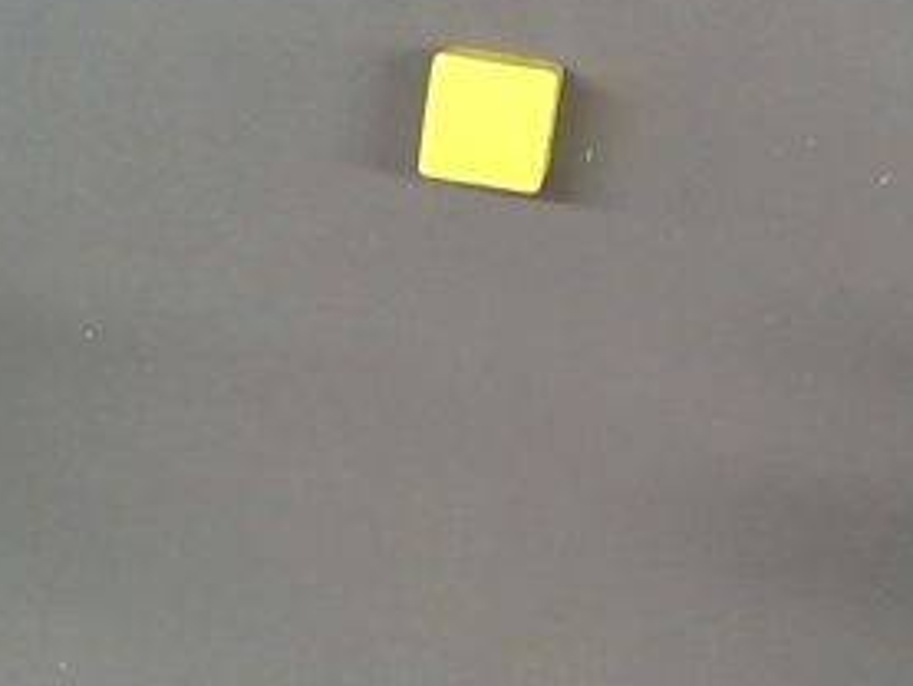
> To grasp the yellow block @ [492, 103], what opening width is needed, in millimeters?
About 50 millimeters, judging by the image.
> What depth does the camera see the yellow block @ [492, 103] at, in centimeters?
Looks like 50.5 centimeters.
